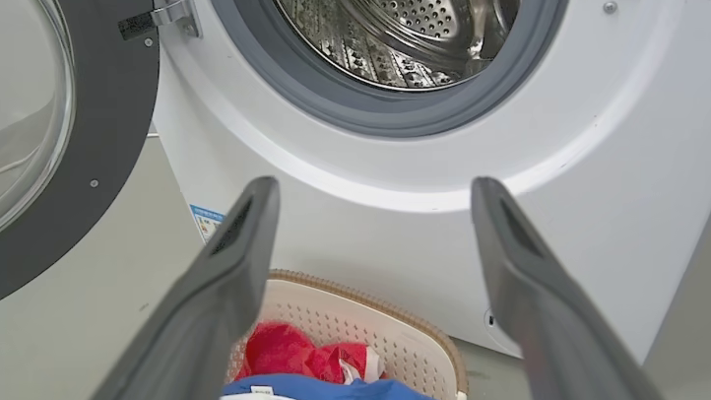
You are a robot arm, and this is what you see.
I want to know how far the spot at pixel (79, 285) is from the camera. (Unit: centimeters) approx. 82.9 cm
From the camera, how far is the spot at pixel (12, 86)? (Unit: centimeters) approx. 41.1 cm
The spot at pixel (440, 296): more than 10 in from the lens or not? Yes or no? yes
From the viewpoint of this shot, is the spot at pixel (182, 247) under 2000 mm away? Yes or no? yes
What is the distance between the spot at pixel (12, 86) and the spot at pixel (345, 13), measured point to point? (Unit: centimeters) approx. 48.4 cm
